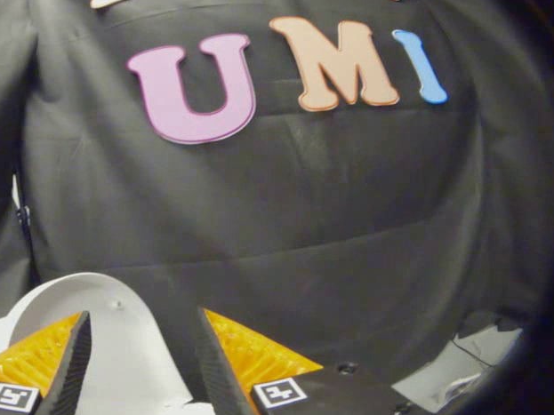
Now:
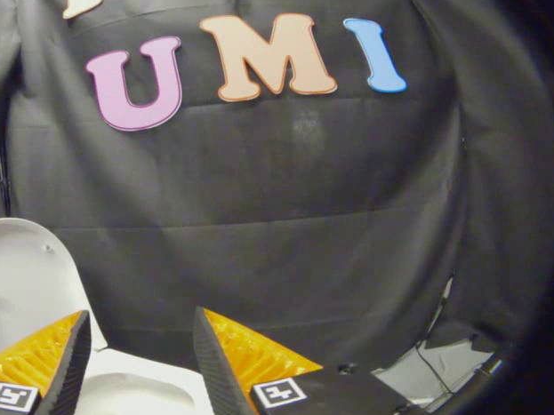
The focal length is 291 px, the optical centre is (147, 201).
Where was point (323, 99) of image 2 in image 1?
[388, 110]
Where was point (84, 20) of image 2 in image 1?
[119, 11]
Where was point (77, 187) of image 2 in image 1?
[125, 214]
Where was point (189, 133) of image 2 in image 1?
[262, 147]
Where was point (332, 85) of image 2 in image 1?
[395, 96]
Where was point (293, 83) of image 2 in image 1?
[364, 94]
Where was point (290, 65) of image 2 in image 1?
[359, 74]
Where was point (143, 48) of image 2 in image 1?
[203, 45]
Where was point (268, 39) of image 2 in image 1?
[336, 45]
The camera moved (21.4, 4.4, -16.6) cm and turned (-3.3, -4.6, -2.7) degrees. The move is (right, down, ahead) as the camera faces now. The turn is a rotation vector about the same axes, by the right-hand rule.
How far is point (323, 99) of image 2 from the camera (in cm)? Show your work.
In image 1: (388, 110)
Lens distortion: too large to triangulate
Estimated depth ≈ 63.2 cm
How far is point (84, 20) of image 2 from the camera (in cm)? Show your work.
In image 1: (119, 11)
Lens distortion: too large to triangulate
Estimated depth ≈ 78.7 cm
